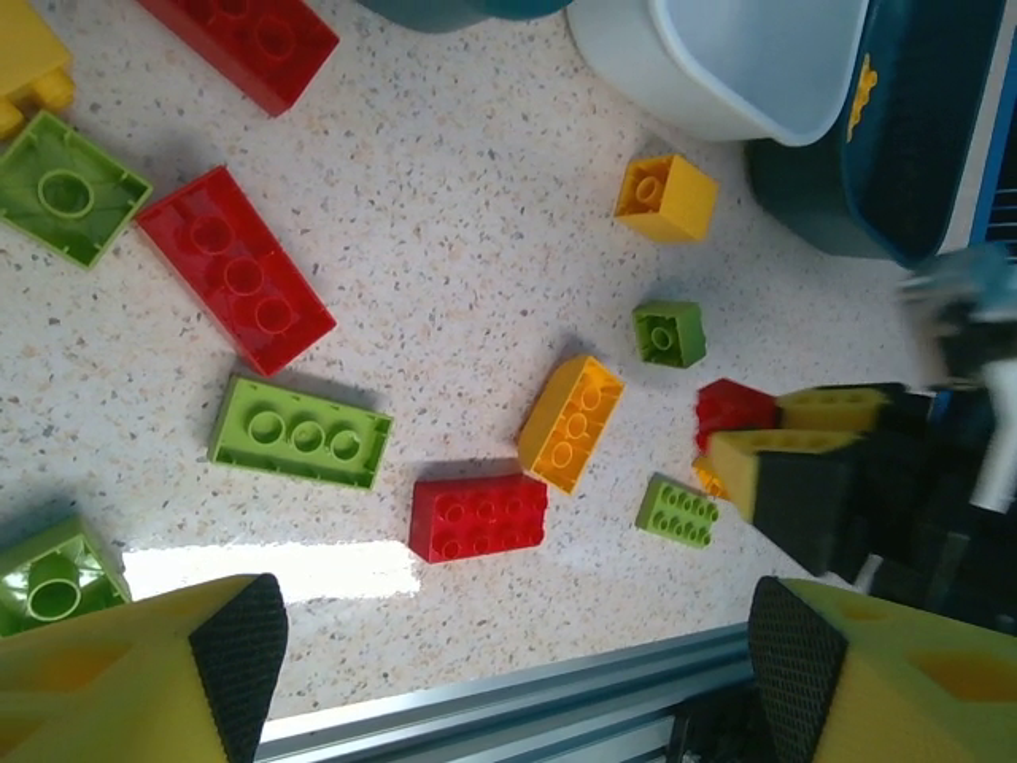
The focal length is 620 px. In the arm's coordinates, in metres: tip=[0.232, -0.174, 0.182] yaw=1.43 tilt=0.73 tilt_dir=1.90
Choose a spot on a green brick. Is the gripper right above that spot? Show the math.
Green brick: at (72, 197)
Where the gripper would land: (235, 419)
Gap right in the picture ≈ -0.042 m
Gap up in the picture ≈ 0.073 m
Picture right, in the arm's axes = (cos(yaw), sin(yaw)) = (cos(1.43), sin(1.43)) = (0.140, 0.990)
Picture up, in the arm's axes = (-sin(yaw), cos(yaw)) = (-0.990, 0.140)
Move = gap right · picture right + gap up · picture up = -0.042 · (0.140, 0.990) + 0.073 · (-0.990, 0.140) = (-0.078, -0.031) m
Target = tip + move = (0.232, -0.174) + (-0.078, -0.031) = (0.154, -0.205) m
Length of the move = √((-0.078)² + (-0.031)²) = 0.084 m
Lined up (within 0.02 m)? 0.084 ≥ 0.02, so no
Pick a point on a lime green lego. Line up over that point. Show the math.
Lime green lego: at (676, 512)
Where the gripper would land: (235, 419)
Gap right in the picture ≈ 0.250 m
Gap up in the picture ≈ -0.093 m
Picture right, in the arm's axes = (cos(yaw), sin(yaw)) = (cos(1.43), sin(1.43)) = (0.140, 0.990)
Picture up, in the arm's axes = (-sin(yaw), cos(yaw)) = (-0.990, 0.140)
Move = gap right · picture right + gap up · picture up = 0.250 · (0.140, 0.990) + (-0.093) · (-0.990, 0.140) = (0.127, 0.234) m
Target = tip + move = (0.232, -0.174) + (0.127, 0.234) = (0.359, 0.060) m
Length of the move = √(0.127² + 0.234²) = 0.266 m
Lined up already (within 0.02 m)? 0.266 ≥ 0.02, so no
